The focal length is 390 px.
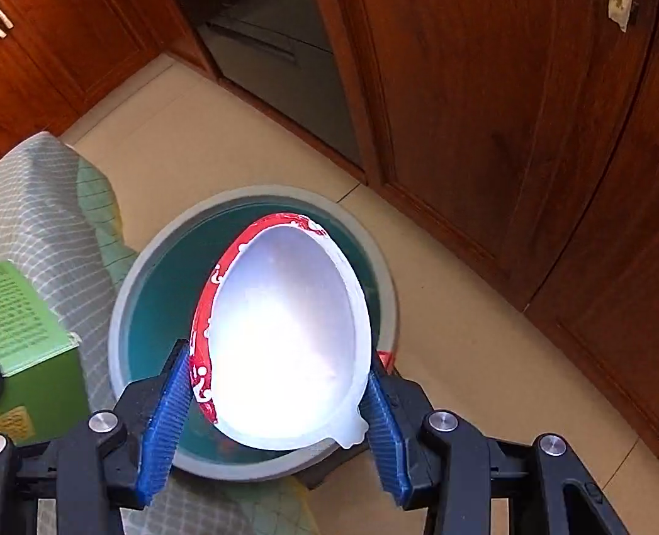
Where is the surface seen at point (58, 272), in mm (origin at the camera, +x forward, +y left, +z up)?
(289, 244, -7)

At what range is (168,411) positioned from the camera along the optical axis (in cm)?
8.6

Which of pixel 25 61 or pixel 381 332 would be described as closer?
pixel 381 332

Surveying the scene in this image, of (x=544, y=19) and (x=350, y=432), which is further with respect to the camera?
(x=544, y=19)

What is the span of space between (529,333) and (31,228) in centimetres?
74.7

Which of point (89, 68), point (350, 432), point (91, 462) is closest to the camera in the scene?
point (91, 462)

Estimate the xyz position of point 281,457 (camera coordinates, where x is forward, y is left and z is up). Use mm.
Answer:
(220, 27, -120)

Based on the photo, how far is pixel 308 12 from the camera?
433mm

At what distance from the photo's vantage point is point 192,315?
1.256ft

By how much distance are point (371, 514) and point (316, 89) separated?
726 millimetres

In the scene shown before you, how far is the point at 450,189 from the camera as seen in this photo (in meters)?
0.516

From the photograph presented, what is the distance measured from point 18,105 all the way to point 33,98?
0.202 feet

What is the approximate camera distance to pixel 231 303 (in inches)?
4.82

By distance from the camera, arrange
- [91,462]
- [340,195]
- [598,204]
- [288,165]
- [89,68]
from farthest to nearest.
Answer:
[89,68] > [288,165] > [340,195] > [598,204] > [91,462]

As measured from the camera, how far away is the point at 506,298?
586 mm

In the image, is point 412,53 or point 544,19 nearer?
point 544,19

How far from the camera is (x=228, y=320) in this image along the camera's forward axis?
4.78 inches

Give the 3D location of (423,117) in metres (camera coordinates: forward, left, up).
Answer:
(0.439, -0.119, 0.180)

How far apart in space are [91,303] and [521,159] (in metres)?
0.443

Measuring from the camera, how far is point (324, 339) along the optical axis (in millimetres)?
121

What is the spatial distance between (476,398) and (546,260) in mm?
285

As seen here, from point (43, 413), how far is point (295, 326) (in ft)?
0.417

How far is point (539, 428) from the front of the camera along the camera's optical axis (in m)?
0.548
